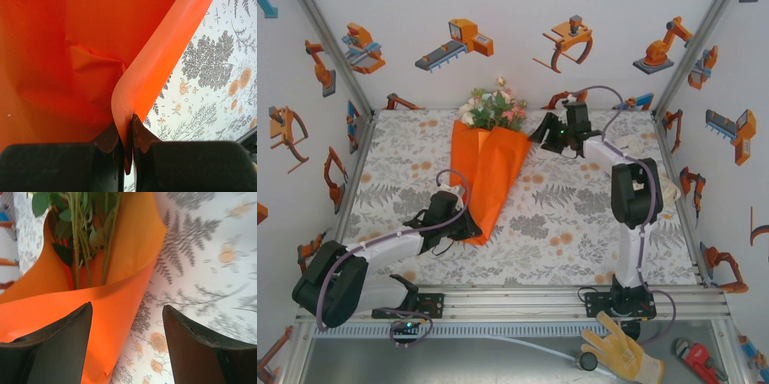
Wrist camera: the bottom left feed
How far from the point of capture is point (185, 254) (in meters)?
0.211

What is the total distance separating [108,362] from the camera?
26.3 centimetres

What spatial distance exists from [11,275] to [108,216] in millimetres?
610

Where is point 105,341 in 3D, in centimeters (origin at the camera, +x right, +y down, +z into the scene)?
(-2.9, 6.9, 23.3)

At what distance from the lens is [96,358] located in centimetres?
25.8

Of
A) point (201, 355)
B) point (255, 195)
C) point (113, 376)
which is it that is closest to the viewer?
point (201, 355)

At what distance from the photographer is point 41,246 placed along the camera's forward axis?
19.06 inches

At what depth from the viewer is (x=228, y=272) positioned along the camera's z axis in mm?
181

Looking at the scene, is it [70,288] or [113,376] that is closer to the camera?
[70,288]

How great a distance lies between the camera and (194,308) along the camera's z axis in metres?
0.212

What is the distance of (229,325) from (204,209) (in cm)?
12.5

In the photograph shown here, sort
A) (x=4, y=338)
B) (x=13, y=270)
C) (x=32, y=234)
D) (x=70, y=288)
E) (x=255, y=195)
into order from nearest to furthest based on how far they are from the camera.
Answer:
(x=255, y=195) → (x=4, y=338) → (x=70, y=288) → (x=32, y=234) → (x=13, y=270)

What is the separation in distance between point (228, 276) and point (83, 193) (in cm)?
20.5

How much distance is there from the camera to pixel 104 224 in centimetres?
26.0

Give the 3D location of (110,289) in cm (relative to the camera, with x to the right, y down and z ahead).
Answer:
(-1.8, 0.1, 17.9)

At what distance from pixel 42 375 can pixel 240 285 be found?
183 mm

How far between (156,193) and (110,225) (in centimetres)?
7.8

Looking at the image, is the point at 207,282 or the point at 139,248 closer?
the point at 207,282

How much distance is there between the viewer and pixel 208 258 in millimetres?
193

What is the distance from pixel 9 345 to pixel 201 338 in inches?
2.97

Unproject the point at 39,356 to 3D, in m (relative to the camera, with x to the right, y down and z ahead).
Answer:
(-0.031, 0.024, 0.064)

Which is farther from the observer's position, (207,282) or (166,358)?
(166,358)

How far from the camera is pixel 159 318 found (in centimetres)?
25.0
